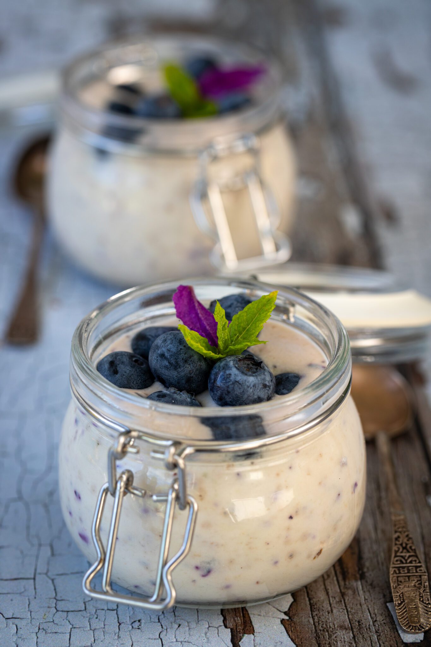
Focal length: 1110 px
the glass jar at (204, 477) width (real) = 8.8 centimeters.
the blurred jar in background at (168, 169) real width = 9.8 centimeters.
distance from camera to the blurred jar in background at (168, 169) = 42.4 centimeters.
